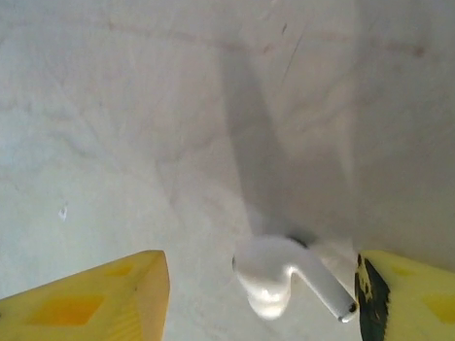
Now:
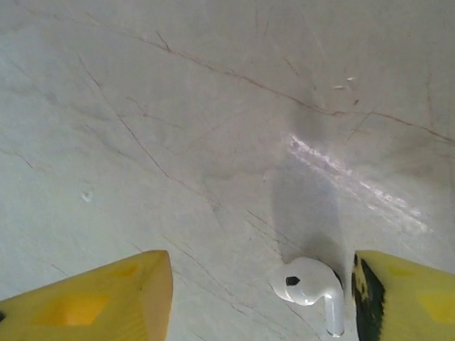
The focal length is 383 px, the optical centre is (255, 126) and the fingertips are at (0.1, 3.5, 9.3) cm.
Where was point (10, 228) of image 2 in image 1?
[7, 266]
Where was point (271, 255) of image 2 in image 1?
[233, 252]
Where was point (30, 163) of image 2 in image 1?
[18, 186]
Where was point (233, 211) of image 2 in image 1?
[189, 200]
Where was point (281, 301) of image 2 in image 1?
[253, 316]
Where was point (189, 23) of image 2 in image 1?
out of view
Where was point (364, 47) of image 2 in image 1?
out of view
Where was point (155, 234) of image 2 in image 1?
[123, 245]
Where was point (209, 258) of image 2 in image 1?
[175, 269]
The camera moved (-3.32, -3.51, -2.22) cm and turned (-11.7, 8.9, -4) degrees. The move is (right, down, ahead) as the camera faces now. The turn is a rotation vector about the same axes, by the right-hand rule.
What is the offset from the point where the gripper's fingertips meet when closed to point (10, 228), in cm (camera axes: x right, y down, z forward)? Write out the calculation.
Same point in image 1: (7, 266)
Lens distortion: small
Without the rotation = (7, 266) rotated by (11.7, -8.9, 4) degrees = (-79, 173)
Shift in x = -79 - 10 = -89 px
Pixels from centre = -79 - 255 = -334 px
Depth = (focal length · move right - pixels from centre · move ahead) / shift = (383 · (-3.32) - (-334) · (-2.22)) / (-89) = (-1271.56 - 741.48) / (-89) = -2013.04 / (-89) = 22.6 cm
Right of the camera ≈ -14.6 cm
Down from the camera ≈ 6.1 cm
From the fingertips = (right, down, depth) - fingertips = (-14.6, 6.1, 22.6) - (0.1, 3.5, 9.3) = (-14.7, 2.6, 13.3) cm
Between the fingers? no
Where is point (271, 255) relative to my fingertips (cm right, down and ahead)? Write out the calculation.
Same point in image 1: (233, 252)
Lens distortion: small
Without the rotation = (233, 252) rotated by (11.7, -8.9, 4) degrees = (169, 168)
Shift in x = 169 - 271 = -102 px
Pixels from centre = 169 - 255 = -86 px
Depth = (focal length · move right - pixels from centre · move ahead) / shift = (383 · (-3.32) - (-86) · (-2.22)) / (-102) = (-1271.56 - 190.92) / (-102) = -1462.48 / (-102) = 14.3 cm
Right of the camera = (x - centre x) · depth / focal length = (271 - 255) · 14.3 / 383 = 0.6 cm
Down from the camera = (y - centre y) · depth / focal length = (255 - 126) · 14.3 / 383 = 4.8 cm
From the fingertips = (right, down, depth) - fingertips = (0.6, 4.8, 14.3) - (0.1, 3.5, 9.3) = (0.5, 1.3, 5.0) cm
Between the fingers? no
